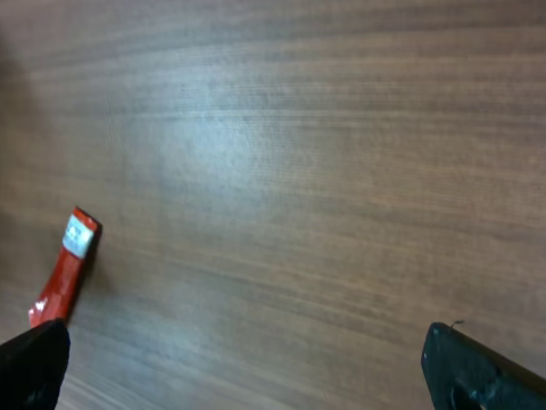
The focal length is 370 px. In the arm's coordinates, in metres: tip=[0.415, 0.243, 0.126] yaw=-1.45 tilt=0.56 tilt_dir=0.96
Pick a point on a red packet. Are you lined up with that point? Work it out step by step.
Red packet: at (50, 308)
Going straight down, the gripper lands at: (343, 249)
Error right in the picture ~ -0.244 m
Error up in the picture ~ -0.070 m
Picture right, in the arm's axes = (cos(yaw), sin(yaw)) = (cos(-1.45), sin(-1.45)) = (0.121, -0.993)
Picture up, in the arm's axes = (-sin(yaw), cos(yaw)) = (0.993, 0.121)
Move = error right * picture right + error up * picture up = -0.244 * (0.121, -0.993) + (-0.070) * (0.993, 0.121) = (-0.099, 0.234) m
New position = tip + move = (0.415, 0.243) + (-0.099, 0.234) = (0.316, 0.477) m
Distance to move = sqrt((-0.099)**2 + 0.234**2) = 0.254 m
Lined up (within 0.02 m)? 0.254 >= 0.02, so no
